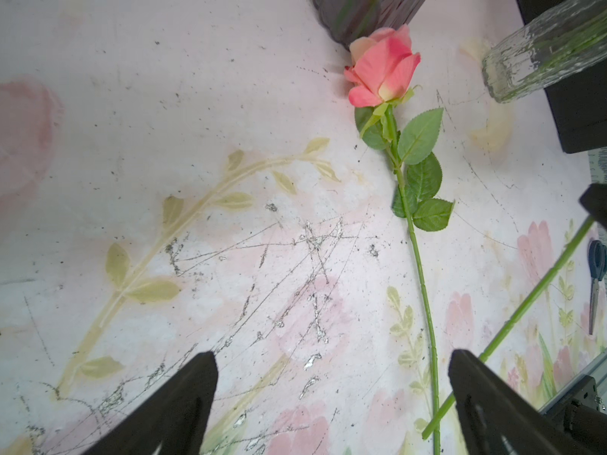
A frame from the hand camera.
The along-axis distance from the fingertips to the orange rose stem at (392, 149) works out to 20.0 centimeters.
In the wrist view, the vertical jog that puts the tool tip in line with the orange rose stem at (392, 149) is 3.2 centimeters up.
The side of the gripper that the orange rose stem at (392, 149) is on is the right.
